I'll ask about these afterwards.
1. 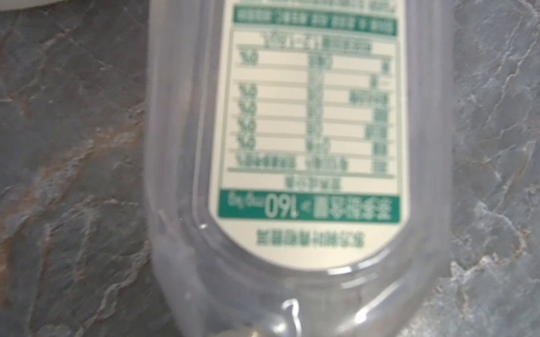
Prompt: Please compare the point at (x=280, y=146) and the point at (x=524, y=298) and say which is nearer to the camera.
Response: The point at (x=280, y=146)

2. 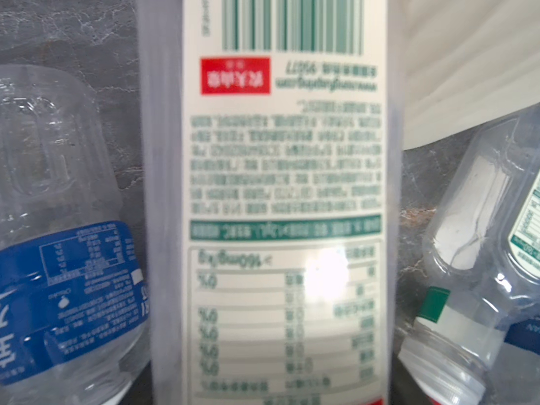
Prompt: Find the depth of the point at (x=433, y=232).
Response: 8.3 inches

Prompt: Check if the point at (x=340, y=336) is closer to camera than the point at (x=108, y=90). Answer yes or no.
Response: Yes

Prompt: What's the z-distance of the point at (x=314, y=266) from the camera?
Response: 2.5 inches

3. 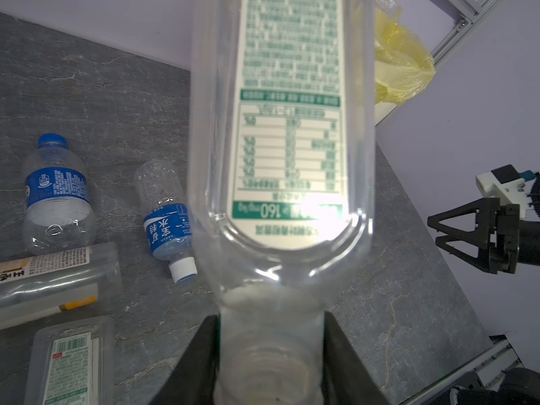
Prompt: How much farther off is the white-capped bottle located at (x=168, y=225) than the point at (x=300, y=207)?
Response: 8.7 inches

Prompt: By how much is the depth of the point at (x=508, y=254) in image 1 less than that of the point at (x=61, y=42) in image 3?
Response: 10.8 inches

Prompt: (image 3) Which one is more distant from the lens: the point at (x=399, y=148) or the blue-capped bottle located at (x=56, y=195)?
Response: The point at (x=399, y=148)

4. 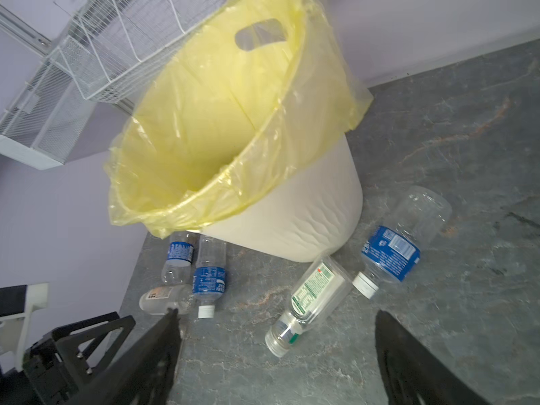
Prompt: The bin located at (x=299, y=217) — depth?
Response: 10.0 inches

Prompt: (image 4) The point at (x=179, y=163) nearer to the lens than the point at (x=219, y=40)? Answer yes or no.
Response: No

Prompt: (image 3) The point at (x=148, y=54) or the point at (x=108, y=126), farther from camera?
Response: The point at (x=148, y=54)

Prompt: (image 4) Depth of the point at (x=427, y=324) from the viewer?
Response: 11.9 inches

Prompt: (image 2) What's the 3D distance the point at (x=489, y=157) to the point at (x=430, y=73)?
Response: 4.2 inches

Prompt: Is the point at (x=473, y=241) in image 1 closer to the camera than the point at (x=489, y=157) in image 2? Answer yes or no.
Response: Yes

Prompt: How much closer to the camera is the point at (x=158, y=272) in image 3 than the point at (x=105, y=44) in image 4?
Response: 10.5 inches

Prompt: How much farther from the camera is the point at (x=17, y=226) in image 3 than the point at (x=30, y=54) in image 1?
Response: 5.4 inches

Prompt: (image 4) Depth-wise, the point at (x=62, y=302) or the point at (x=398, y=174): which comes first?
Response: The point at (x=398, y=174)

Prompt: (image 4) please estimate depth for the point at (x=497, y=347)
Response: 10.3 inches

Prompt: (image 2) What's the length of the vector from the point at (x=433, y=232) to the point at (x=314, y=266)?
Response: 6.9 inches

